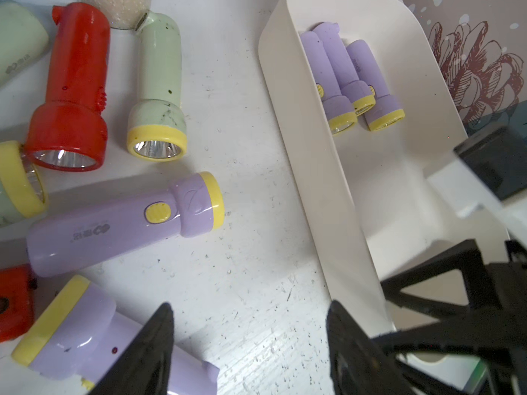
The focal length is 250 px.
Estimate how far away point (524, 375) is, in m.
0.109
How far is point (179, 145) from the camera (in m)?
0.196
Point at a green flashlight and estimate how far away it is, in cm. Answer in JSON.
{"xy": [156, 123], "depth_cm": 18.5}
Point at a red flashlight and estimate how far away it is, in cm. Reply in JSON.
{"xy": [66, 143], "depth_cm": 15.8}
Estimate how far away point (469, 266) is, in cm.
18.6
